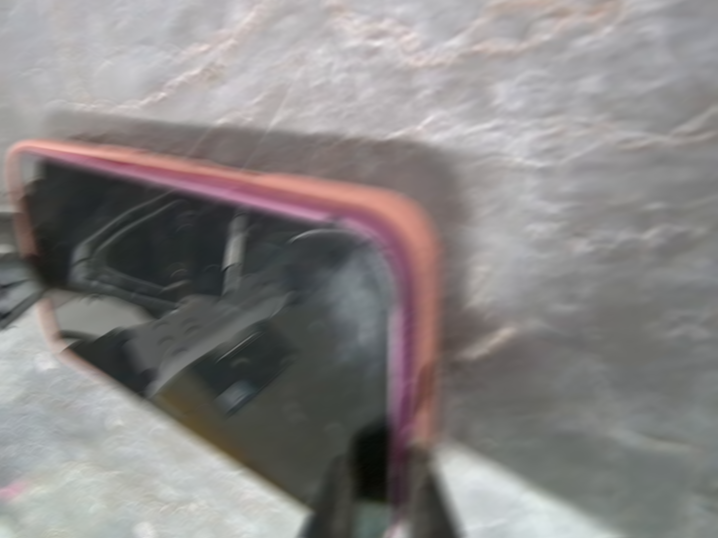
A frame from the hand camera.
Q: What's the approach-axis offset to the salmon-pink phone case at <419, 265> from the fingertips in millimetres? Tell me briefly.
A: About 13 millimetres along the axis.
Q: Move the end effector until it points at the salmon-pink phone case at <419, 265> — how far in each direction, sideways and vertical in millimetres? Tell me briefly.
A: That's 10 millimetres to the right and 41 millimetres up.
